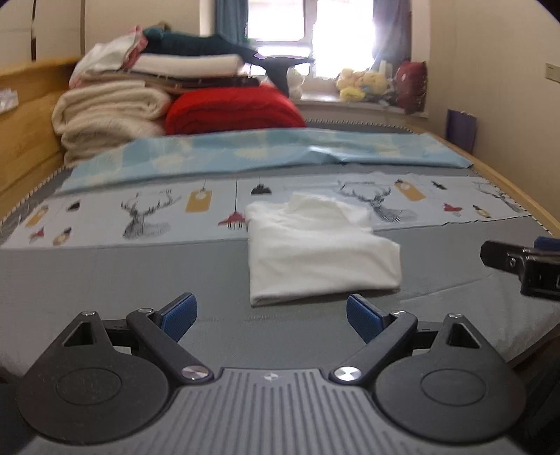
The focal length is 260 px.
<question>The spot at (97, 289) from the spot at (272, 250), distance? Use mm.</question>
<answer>347</answer>
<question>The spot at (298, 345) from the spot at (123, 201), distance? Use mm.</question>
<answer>659</answer>
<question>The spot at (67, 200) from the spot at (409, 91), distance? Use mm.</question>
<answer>1967</answer>
